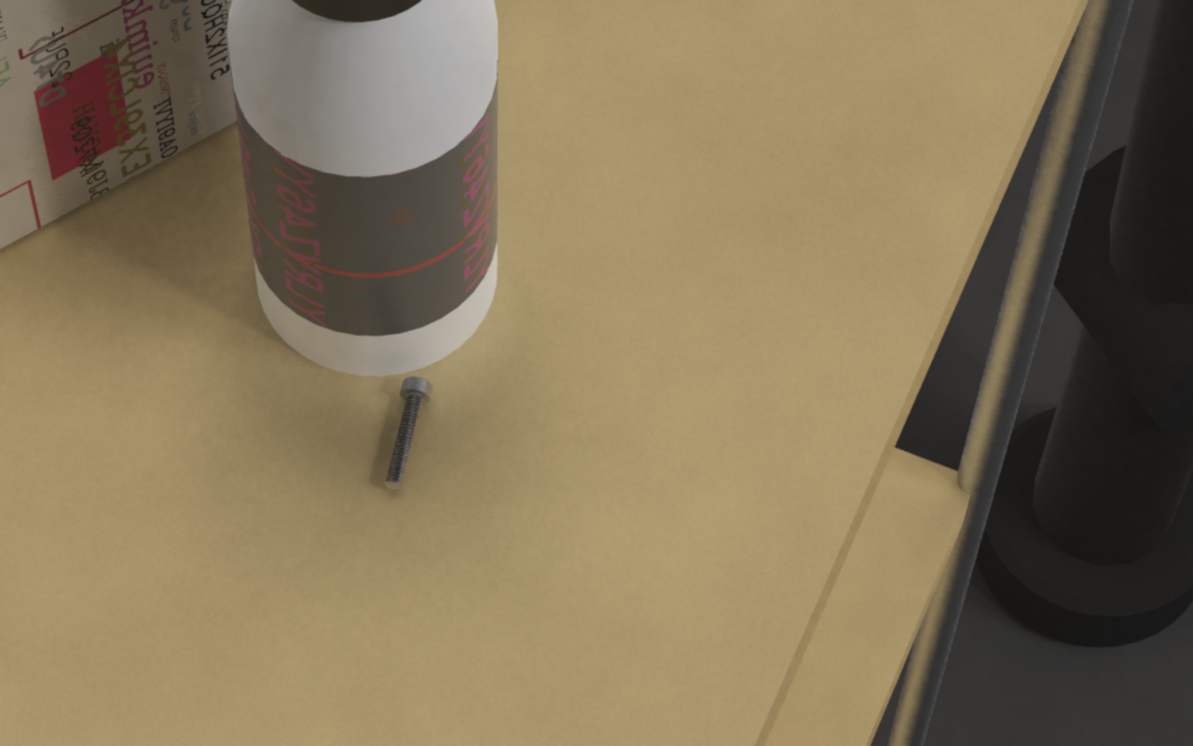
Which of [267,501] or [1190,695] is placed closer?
[267,501]

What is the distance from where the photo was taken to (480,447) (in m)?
0.62

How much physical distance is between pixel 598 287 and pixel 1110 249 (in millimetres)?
475

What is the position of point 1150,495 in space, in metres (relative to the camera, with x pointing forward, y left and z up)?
(1.181, -0.196, -0.043)

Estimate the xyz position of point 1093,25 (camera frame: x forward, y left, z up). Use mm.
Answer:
(742, -110, 77)

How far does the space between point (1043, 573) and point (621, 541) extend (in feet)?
2.10

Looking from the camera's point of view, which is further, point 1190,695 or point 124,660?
point 1190,695

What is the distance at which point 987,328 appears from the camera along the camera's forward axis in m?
1.32

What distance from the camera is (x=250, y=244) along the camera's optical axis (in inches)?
25.08

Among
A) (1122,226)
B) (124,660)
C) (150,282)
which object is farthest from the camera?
(1122,226)

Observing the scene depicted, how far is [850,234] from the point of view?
64.2 centimetres

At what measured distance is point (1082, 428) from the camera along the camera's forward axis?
1.16 meters

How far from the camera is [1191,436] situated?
115.2cm

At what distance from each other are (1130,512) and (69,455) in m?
0.65

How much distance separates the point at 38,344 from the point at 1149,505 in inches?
25.22

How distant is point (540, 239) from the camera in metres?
0.64

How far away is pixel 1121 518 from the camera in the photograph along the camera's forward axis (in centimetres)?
119.5
